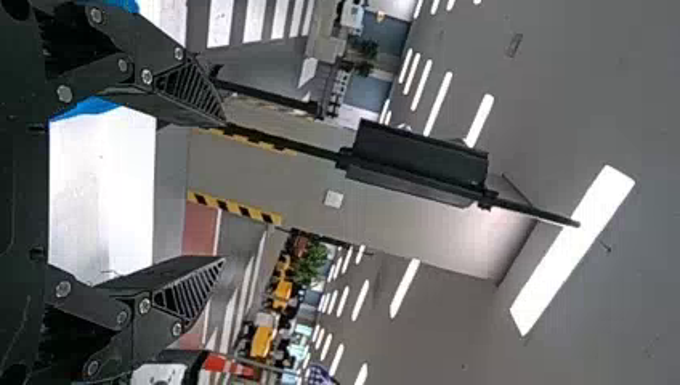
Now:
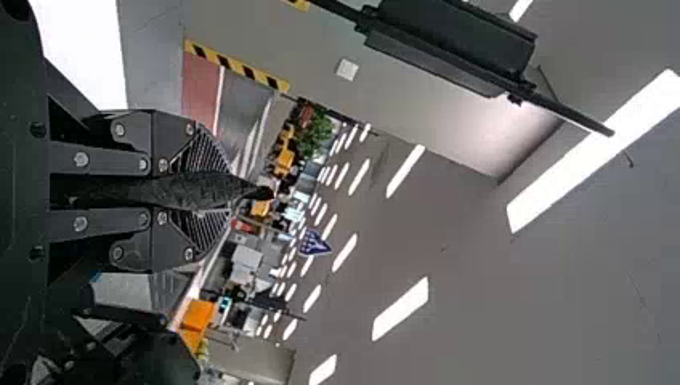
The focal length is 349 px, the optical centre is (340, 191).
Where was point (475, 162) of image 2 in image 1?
[469, 268]
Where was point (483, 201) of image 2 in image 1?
[487, 306]
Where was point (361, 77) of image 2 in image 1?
[347, 204]
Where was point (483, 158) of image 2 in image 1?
[475, 263]
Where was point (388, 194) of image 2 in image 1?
[393, 314]
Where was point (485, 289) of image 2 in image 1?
out of view
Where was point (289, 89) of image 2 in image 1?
[282, 221]
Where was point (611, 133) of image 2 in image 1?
[578, 224]
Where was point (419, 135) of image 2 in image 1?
[409, 249]
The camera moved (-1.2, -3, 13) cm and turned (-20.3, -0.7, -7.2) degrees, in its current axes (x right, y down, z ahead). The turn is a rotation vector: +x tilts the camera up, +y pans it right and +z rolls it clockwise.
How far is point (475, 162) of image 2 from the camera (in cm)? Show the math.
In image 1: (469, 268)
Lens distortion: small
Corrected for the turn = (469, 268) rotated by (20.3, 0.7, 7.2) degrees = (468, 159)
Shift in x = 468 - 475 = -7 px, too small to triangulate
Estimated depth ≈ 278.2 cm
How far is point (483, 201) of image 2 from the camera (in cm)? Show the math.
In image 1: (487, 306)
Lens distortion: small
Corrected for the turn = (487, 306) rotated by (20.3, 0.7, 7.2) degrees = (476, 196)
Shift in x = 476 - 483 = -7 px, too small to triangulate
Estimated depth ≈ 304.5 cm
